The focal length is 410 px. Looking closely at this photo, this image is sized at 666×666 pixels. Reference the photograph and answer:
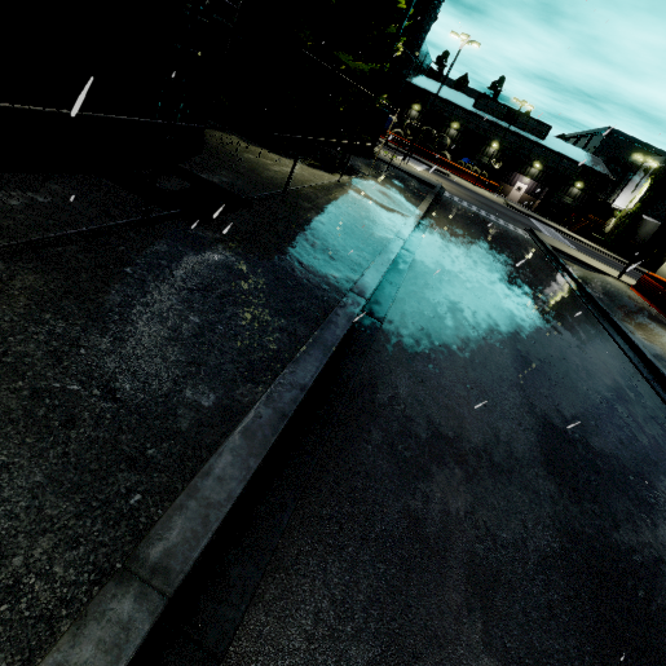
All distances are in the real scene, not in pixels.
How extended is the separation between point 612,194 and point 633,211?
10.00 metres

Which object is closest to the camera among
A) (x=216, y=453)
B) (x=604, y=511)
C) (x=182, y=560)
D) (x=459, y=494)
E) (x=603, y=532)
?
(x=182, y=560)

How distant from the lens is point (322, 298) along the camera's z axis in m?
7.17

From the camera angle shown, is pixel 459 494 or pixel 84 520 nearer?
pixel 84 520

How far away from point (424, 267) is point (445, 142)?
54216mm

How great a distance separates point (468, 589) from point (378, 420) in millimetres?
1730

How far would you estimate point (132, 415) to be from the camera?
3581 mm

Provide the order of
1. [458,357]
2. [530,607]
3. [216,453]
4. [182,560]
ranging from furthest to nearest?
1. [458,357]
2. [530,607]
3. [216,453]
4. [182,560]

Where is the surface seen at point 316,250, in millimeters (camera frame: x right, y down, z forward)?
(-371, -1804, 8743)

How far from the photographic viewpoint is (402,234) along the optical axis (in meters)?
11.6

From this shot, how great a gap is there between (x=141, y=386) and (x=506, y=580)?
143 inches

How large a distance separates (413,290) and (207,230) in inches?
177

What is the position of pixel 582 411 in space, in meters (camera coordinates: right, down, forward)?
(4.32, 1.33, 7.50)

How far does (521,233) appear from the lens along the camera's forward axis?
92.0 feet

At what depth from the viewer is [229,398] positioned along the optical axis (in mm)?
4305

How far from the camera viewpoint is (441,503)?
418cm

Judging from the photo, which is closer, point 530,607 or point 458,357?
point 530,607

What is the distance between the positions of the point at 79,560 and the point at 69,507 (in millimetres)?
368

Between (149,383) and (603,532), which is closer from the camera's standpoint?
(149,383)

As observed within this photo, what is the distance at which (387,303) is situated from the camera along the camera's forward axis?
7536mm

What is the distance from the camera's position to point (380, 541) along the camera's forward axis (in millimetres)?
3529

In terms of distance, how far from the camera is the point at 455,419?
5.51 m

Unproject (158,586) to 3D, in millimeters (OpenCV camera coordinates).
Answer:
(-945, 1353, 2308)
